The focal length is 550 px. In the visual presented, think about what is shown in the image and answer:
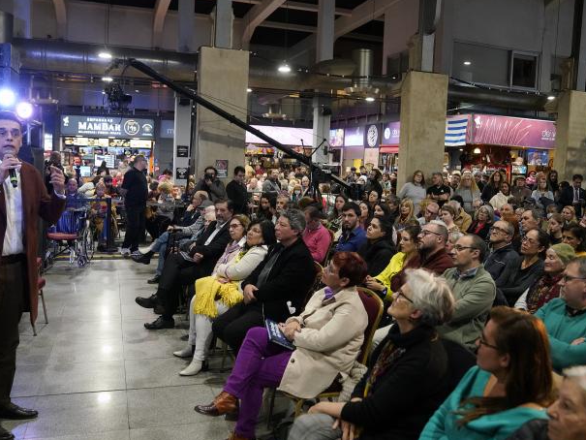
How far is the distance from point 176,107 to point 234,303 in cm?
1202

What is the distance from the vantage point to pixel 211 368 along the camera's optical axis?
168 inches

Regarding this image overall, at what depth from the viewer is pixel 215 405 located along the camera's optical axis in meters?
3.41

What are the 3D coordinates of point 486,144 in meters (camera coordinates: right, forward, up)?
(5.31, 15.15, 2.06)

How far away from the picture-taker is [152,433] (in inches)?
127

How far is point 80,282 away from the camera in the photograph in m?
7.02

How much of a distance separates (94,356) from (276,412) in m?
1.75

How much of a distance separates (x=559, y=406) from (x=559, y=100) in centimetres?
1296

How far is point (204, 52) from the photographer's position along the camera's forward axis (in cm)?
952

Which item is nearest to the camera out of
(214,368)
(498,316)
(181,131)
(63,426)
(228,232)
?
(498,316)

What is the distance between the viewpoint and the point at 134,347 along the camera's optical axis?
15.5 ft

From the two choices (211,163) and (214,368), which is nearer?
(214,368)

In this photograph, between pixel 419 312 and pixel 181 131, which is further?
pixel 181 131

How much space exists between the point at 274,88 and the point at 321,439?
11210mm

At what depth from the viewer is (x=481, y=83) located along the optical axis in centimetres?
1500

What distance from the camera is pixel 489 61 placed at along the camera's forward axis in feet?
50.4

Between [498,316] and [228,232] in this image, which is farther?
[228,232]

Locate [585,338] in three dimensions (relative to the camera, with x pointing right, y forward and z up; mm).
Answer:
(1278, 2403, -518)

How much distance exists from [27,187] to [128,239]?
6.01 meters

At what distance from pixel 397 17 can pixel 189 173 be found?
8.99 metres

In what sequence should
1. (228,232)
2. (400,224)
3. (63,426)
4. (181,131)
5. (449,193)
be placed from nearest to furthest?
1. (63,426)
2. (228,232)
3. (400,224)
4. (449,193)
5. (181,131)

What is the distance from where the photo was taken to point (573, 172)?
12260 mm

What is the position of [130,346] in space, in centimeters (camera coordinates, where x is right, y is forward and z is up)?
(-139, 474, -108)
